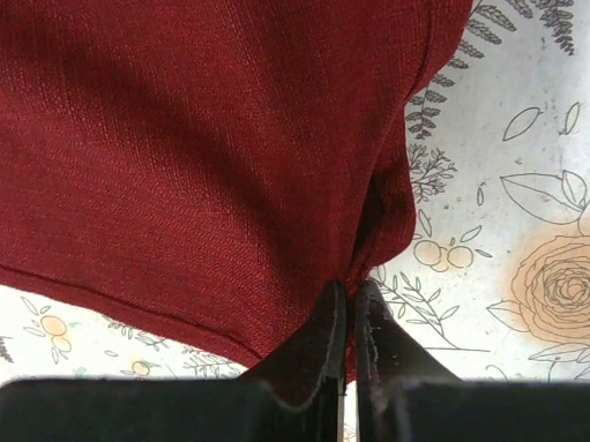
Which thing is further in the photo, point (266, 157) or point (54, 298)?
point (54, 298)

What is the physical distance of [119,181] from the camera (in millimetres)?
180

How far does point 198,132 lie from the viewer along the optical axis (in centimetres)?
16.5

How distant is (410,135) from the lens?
0.478 ft

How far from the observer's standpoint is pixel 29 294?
0.23 metres

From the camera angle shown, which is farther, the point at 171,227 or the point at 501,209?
the point at 171,227

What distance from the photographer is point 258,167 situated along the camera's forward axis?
0.539ft

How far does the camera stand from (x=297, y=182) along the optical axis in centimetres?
16.1

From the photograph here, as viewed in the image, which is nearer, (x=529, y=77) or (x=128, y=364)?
(x=529, y=77)

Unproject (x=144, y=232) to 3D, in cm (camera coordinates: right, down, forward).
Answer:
(-5.4, 0.4, 19.0)

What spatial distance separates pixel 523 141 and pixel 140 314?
160 mm

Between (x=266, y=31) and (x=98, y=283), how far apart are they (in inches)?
4.93

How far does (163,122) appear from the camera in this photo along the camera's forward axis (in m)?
0.17

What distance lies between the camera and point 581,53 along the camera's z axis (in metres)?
0.12

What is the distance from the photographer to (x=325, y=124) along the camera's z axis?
0.486 feet

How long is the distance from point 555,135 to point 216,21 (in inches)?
4.00

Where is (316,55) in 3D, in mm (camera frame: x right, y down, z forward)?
(7, -47, 143)

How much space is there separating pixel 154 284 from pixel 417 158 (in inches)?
4.50

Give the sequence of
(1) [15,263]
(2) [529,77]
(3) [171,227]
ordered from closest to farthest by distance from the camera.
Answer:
(2) [529,77] → (3) [171,227] → (1) [15,263]

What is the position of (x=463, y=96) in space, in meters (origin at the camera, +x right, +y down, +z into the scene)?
(0.047, -0.035, 0.136)

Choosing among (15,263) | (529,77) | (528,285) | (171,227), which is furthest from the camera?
(15,263)

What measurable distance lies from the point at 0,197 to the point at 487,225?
181 mm

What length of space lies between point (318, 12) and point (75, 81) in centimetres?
8.2
